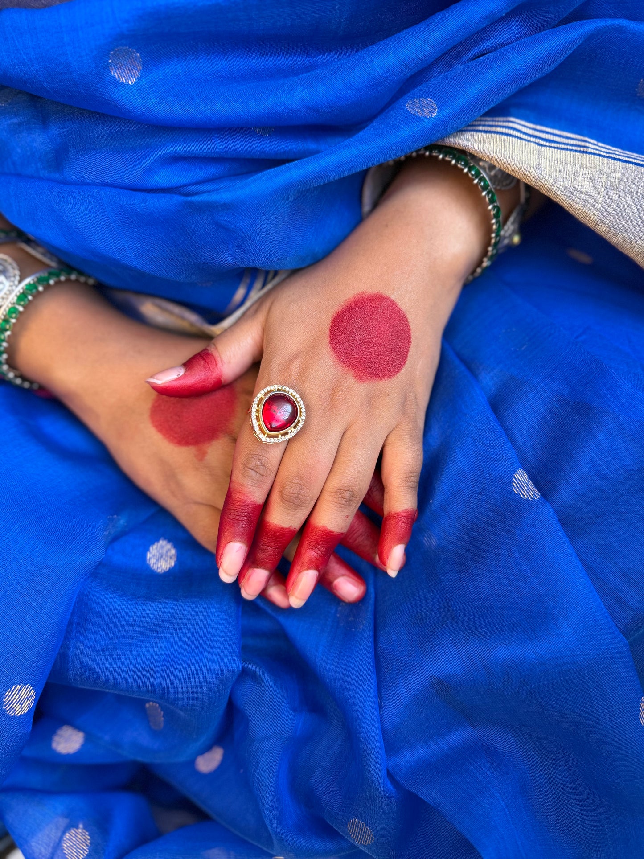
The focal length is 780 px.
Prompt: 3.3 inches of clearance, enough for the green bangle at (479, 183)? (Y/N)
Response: Y

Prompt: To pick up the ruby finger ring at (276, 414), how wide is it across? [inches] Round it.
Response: 1

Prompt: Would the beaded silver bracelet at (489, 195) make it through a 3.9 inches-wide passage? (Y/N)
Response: Y

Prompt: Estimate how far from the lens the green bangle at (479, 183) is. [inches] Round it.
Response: 13

